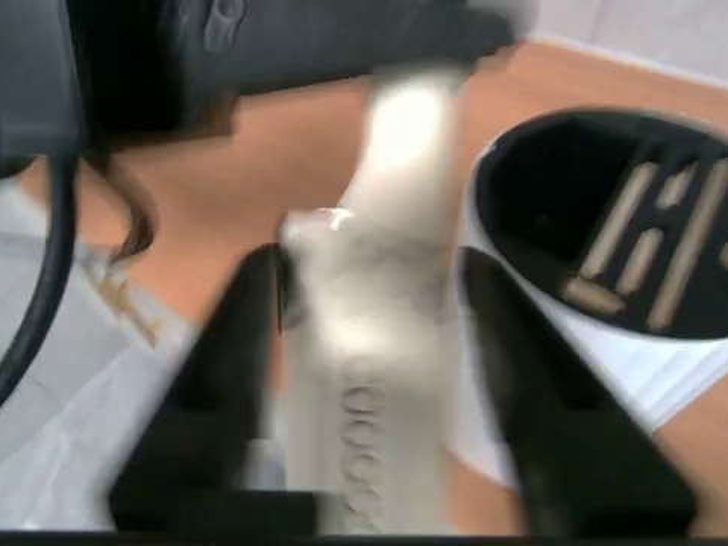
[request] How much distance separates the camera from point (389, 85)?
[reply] 5.1 inches
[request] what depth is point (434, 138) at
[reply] 5.1 inches
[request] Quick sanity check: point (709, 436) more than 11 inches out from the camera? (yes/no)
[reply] yes
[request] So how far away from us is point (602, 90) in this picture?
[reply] 25.2 inches
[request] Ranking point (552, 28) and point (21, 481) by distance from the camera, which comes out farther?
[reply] point (21, 481)
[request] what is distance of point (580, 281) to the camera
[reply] 8.3 inches
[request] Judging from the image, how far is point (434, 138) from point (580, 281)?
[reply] 4.6 inches
